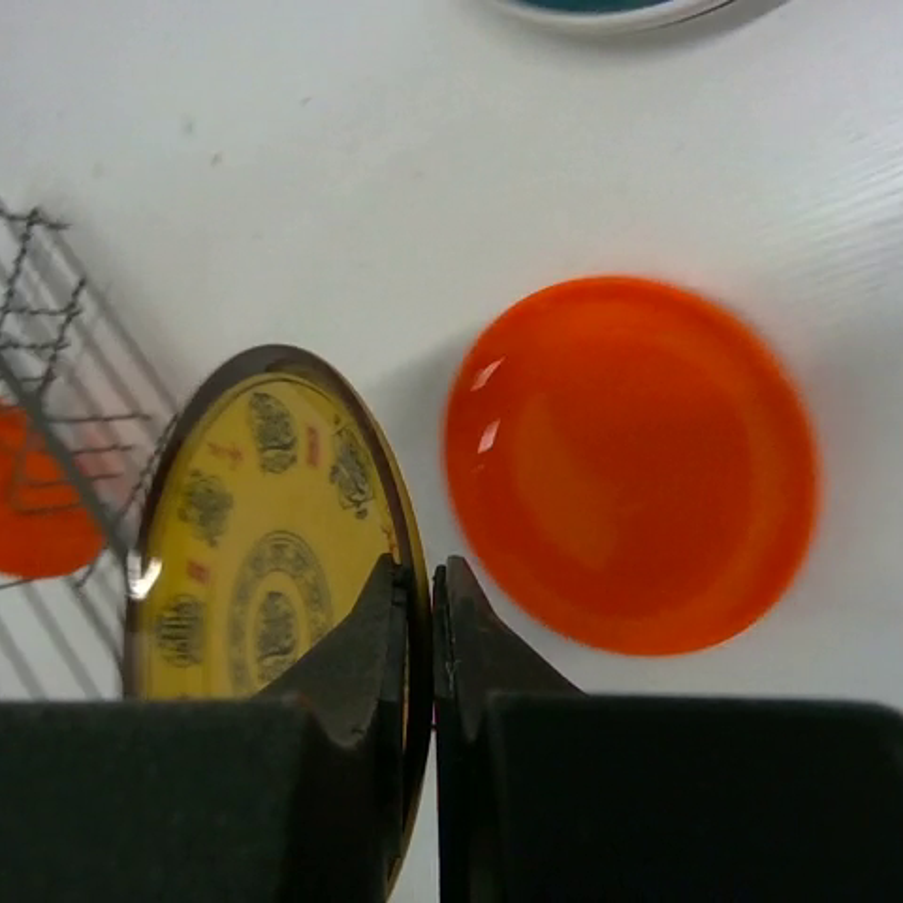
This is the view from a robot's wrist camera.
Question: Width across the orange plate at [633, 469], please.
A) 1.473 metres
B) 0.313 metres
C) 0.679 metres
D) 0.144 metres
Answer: D

